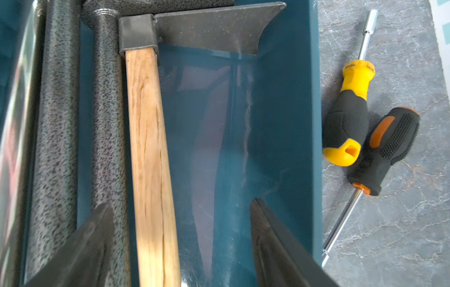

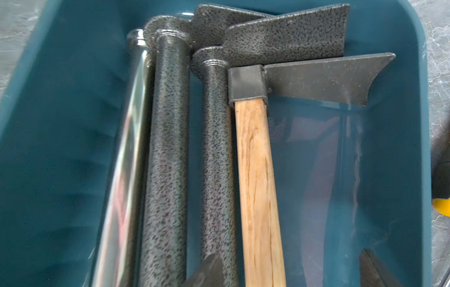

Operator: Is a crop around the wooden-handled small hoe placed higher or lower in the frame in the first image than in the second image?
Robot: Higher.
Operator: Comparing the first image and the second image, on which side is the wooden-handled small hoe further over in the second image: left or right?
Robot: Right.
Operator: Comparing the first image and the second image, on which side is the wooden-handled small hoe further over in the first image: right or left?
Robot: Left.
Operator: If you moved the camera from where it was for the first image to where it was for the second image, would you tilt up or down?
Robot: Up.
